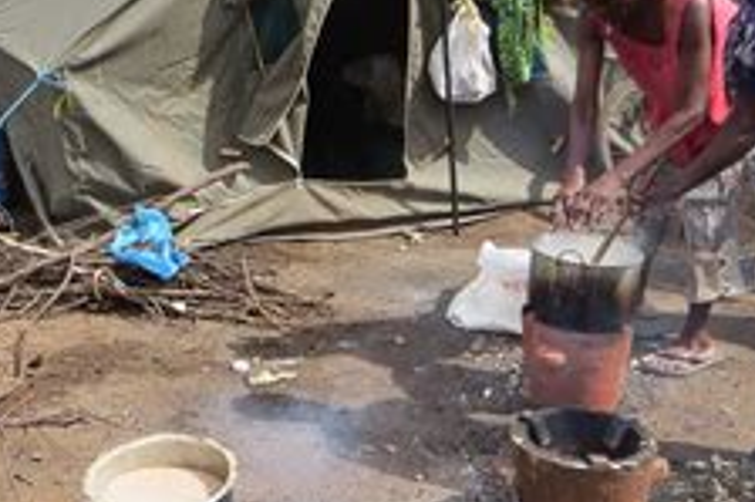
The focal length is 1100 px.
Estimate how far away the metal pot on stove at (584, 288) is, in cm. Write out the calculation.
Endpoints: (527, 282), (644, 282)
True span ≈ 32.1 cm
Span in pixels = 644 - 527 = 117 px
Depth = focal length * true span / span in pixels = 1100 * 32.1 / 117 = 301.8 cm
